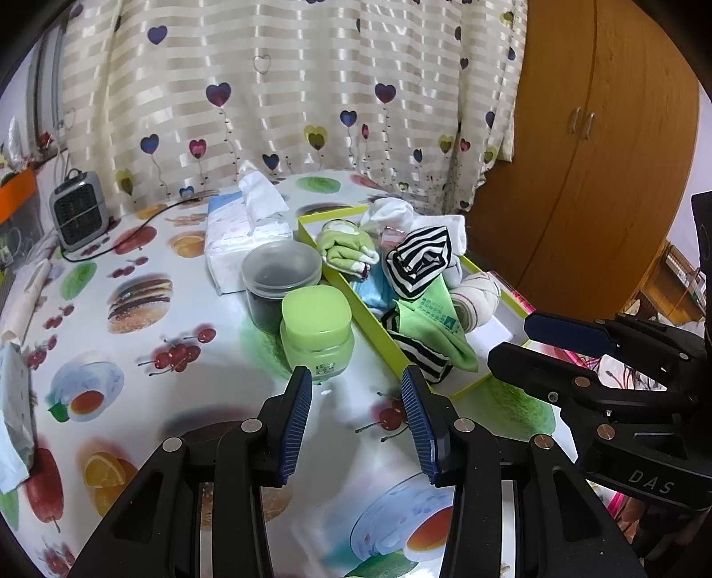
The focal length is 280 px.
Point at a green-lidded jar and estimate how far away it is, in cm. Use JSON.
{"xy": [317, 336], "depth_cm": 17.7}
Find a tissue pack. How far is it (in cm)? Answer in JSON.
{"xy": [238, 229], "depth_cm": 24.2}
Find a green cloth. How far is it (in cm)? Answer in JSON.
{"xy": [428, 319], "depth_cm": 21.6}
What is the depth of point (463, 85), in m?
0.66
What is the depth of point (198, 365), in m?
0.21
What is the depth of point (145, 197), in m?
0.47
